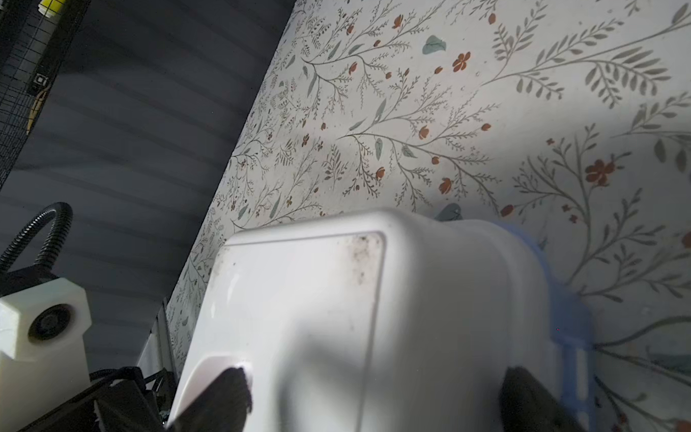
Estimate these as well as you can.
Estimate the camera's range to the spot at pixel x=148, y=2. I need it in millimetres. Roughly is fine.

600 mm

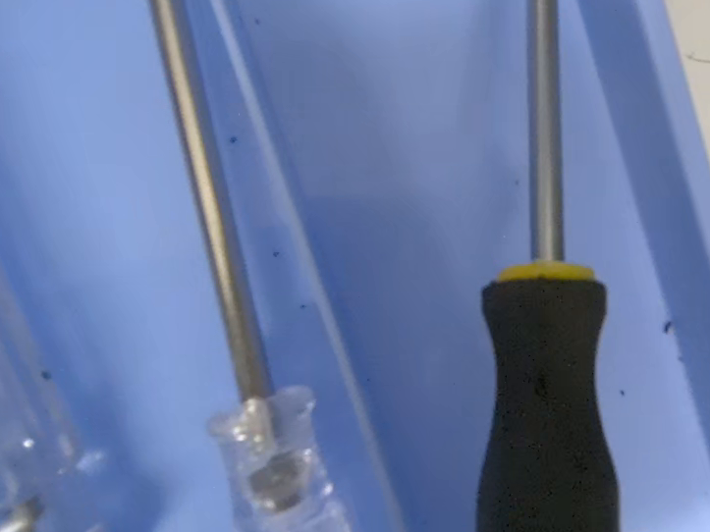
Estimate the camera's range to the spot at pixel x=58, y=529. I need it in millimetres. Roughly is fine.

128 mm

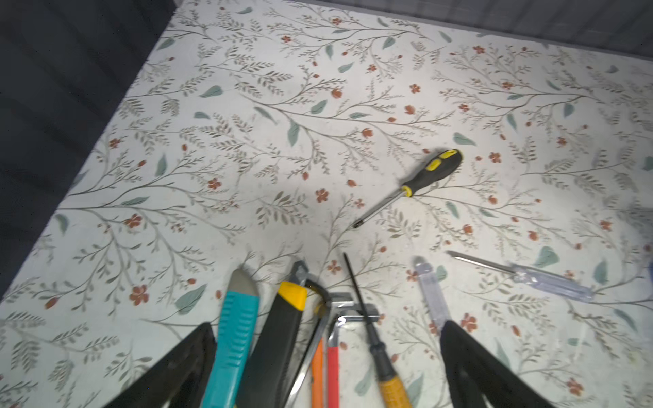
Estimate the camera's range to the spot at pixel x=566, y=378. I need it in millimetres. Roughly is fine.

220 mm

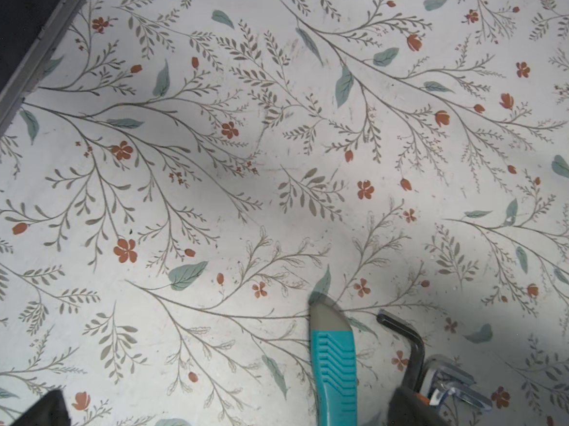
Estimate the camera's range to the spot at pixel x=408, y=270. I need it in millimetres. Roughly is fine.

304 mm

